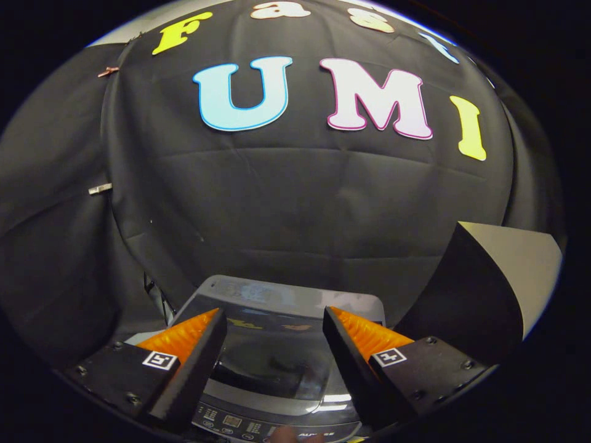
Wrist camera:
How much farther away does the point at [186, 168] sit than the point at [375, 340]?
about 49.3 cm
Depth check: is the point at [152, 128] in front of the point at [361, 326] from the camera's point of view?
no
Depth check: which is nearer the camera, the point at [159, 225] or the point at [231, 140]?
the point at [231, 140]
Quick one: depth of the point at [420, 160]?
about 54.2 cm
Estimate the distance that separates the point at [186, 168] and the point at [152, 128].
about 25.0 cm
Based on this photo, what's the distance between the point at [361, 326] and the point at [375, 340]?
about 2.0 cm
